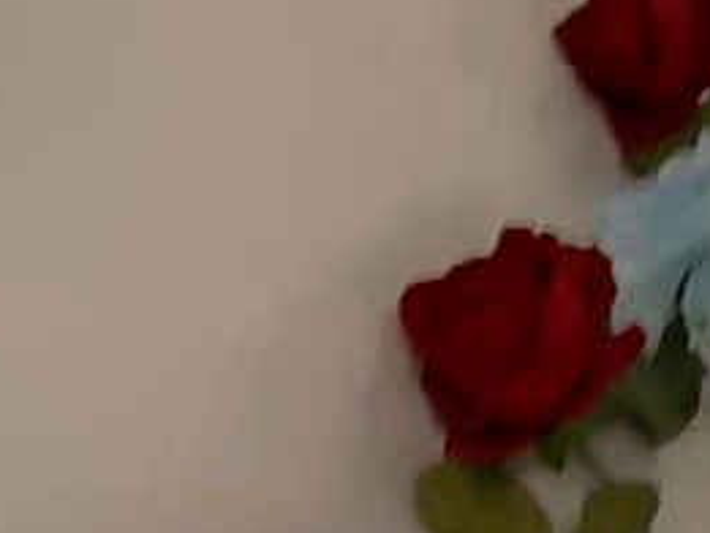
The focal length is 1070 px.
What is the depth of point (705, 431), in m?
0.509
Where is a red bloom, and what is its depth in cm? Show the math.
Pixel: (520, 344)
Opposite edges: (426, 388), (614, 284)
Size in the image = √((614 - 426)² + (388 - 284)²) = 215 px
Real size ≈ 8.1 cm
Depth = focal length · real size / size in the image = 1070 · 8.1 / 215 = 40.3 cm
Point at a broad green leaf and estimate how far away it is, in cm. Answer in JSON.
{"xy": [488, 518], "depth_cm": 41.6}
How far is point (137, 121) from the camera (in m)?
0.388
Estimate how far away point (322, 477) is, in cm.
39.1
